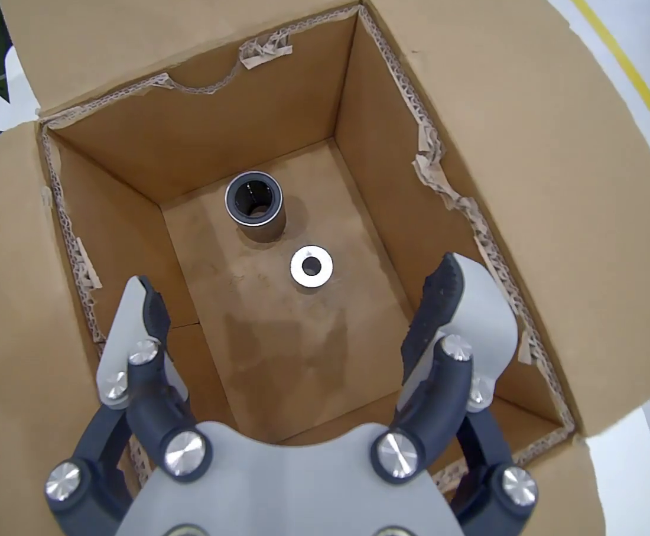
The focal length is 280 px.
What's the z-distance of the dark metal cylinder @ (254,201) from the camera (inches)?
Approximately 11.2in.
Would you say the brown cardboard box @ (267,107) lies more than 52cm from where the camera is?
No.
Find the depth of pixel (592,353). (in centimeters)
Approximately 15.4cm.
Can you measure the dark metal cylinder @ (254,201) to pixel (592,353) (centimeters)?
Approximately 28.1cm.
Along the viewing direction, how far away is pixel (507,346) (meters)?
Approximately 0.083m.
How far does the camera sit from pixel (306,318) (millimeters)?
Approximately 298mm.
